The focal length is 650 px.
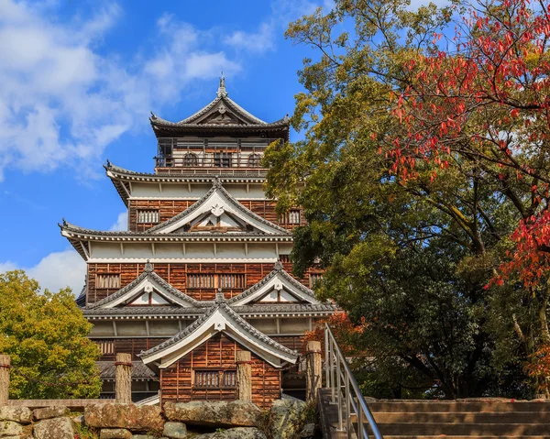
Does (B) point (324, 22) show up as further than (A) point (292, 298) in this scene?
No

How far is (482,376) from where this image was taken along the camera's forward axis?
52.2 feet

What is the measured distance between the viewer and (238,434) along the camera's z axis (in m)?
11.1

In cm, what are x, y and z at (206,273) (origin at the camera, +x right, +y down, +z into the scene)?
(-336, 266, 3206)

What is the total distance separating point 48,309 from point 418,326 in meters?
13.8

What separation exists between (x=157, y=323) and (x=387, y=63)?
18.9 metres

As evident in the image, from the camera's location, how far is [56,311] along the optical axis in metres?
23.2

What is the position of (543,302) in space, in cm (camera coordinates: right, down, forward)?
(557, 173, 1352)

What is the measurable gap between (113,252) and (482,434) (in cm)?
2607

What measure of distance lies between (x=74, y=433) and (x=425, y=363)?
1022cm

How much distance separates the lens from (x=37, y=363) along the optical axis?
2217 cm

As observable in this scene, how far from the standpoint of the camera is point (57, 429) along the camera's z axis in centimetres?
1161

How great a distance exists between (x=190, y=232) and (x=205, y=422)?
21.1 metres

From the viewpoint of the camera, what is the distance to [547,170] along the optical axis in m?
11.7

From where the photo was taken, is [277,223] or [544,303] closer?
[544,303]

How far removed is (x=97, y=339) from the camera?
29.2 meters

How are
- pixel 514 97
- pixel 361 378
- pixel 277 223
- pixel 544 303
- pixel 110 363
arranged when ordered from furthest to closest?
pixel 277 223 > pixel 110 363 > pixel 361 378 > pixel 544 303 > pixel 514 97

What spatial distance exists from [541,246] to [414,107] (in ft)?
9.00

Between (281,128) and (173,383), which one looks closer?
(173,383)

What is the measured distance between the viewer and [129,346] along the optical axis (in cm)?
2905

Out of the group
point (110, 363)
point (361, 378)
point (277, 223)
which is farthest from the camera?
point (277, 223)

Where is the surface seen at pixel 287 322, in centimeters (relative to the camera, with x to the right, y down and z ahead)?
(56, 467, 2959)

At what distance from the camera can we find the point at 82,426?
11.6 m
